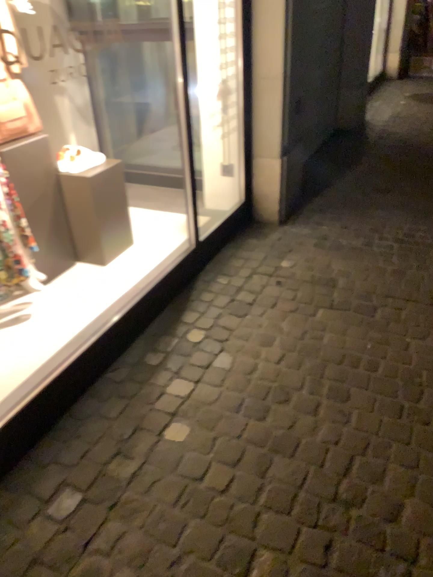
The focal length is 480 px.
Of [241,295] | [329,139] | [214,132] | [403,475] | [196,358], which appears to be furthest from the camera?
[329,139]

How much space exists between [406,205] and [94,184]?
212 centimetres

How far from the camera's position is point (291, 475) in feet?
5.02

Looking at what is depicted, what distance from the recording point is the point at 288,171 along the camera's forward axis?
3219mm

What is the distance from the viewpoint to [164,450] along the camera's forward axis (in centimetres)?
161

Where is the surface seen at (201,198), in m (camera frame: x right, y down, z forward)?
(-0.09, -0.50, 2.85)

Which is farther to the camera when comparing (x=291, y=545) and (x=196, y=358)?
(x=196, y=358)

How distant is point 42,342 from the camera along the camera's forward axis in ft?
6.66

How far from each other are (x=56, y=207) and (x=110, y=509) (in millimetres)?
1567

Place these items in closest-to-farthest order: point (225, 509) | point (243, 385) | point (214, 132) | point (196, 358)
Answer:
point (225, 509) < point (243, 385) < point (196, 358) < point (214, 132)

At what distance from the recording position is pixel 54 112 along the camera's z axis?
340 cm

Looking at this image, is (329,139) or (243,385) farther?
(329,139)

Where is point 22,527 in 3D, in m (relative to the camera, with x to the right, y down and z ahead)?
(-0.56, 0.71, 1.39)

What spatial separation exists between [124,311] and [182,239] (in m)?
0.63

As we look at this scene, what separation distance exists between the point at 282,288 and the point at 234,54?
4.44ft

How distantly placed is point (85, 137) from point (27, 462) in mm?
2626

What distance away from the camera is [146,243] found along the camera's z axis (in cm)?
282

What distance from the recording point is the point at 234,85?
2820 mm

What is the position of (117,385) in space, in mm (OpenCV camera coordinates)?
(-382, 401, 1878)

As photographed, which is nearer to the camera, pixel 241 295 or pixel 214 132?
pixel 241 295

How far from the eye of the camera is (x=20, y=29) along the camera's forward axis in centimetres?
321

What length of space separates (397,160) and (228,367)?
10.00 ft

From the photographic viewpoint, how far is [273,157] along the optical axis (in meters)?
2.97
